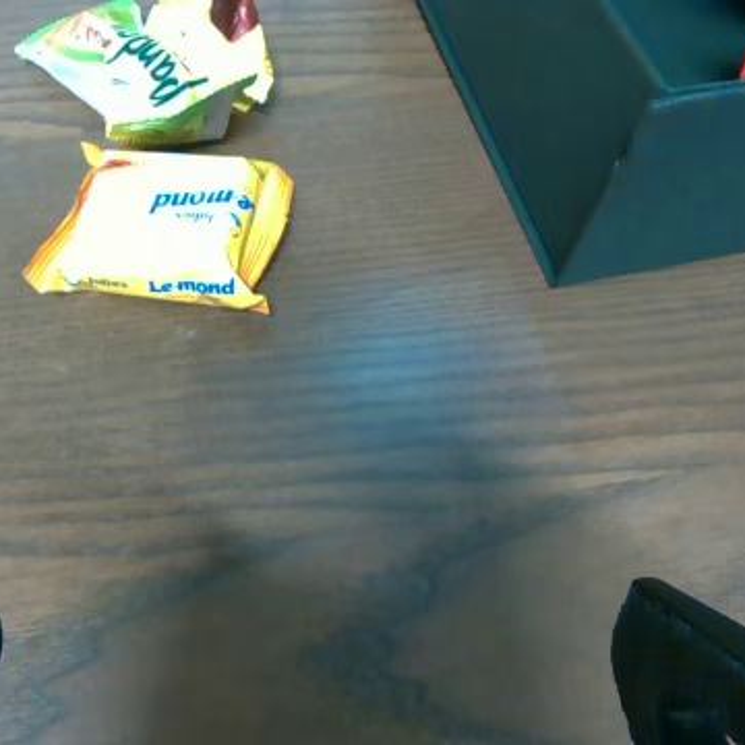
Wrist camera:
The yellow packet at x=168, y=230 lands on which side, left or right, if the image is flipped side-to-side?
right
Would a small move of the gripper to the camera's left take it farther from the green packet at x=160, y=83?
no
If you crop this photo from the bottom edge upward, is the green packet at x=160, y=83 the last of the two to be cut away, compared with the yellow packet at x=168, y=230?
yes
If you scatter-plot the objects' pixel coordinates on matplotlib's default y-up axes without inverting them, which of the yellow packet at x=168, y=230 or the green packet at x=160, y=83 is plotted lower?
the green packet
